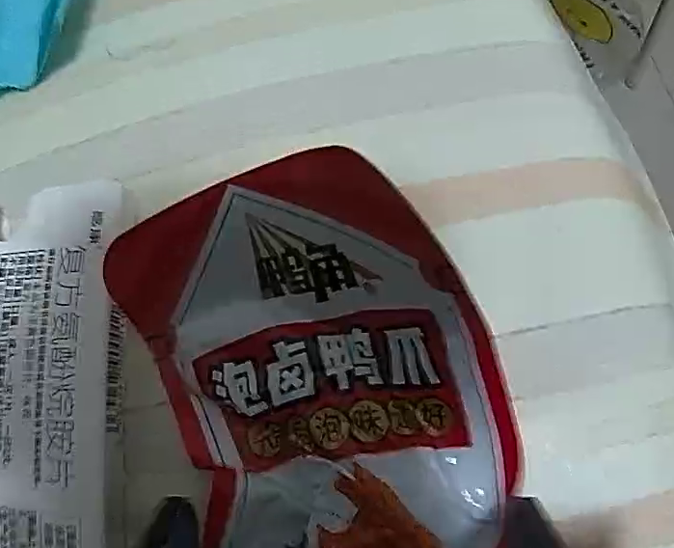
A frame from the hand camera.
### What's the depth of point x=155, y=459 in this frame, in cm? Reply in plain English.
The range from the camera to point x=155, y=459 is 12.2 centimeters.

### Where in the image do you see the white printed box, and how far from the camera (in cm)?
x=6, y=414, 12.3 centimeters

